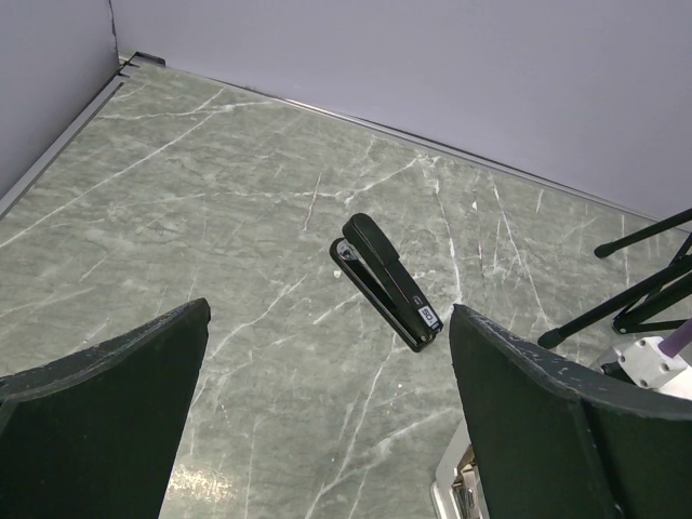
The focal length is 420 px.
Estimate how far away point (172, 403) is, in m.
0.119
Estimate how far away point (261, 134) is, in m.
0.566
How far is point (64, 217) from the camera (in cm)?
41.5
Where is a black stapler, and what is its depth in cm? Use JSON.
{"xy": [366, 256], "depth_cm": 43.5}
